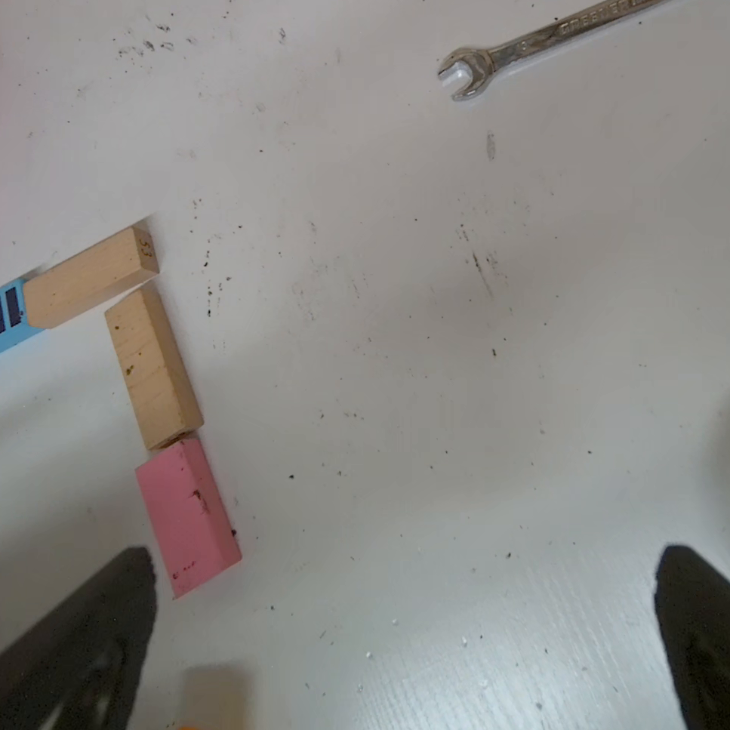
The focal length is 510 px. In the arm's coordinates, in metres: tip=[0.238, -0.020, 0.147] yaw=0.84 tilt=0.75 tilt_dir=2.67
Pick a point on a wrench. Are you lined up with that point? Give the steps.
Wrench: pixel (612, 6)
Where the gripper would land if lowered straight down: (469, 497)
Gap right in the picture ≈ 0.081 m
Gap up in the picture ≈ 0.233 m
Picture right, in the arm's axes = (cos(yaw), sin(yaw)) = (cos(0.84), sin(0.84)) = (0.667, 0.745)
Picture up, in the arm's axes = (-sin(yaw), cos(yaw)) = (-0.745, 0.667)
Move = gap right * picture right + gap up * picture up = 0.081 * (0.667, 0.745) + 0.233 * (-0.745, 0.667) = (-0.120, 0.216) m
Goal = tip + move = (0.238, -0.020) + (-0.120, 0.216) = (0.118, 0.196) m
Length of the move = sqrt((-0.120)^2 + 0.216^2) = 0.247 m
Lined up (within 0.02 m)? 0.247 >= 0.02, so no
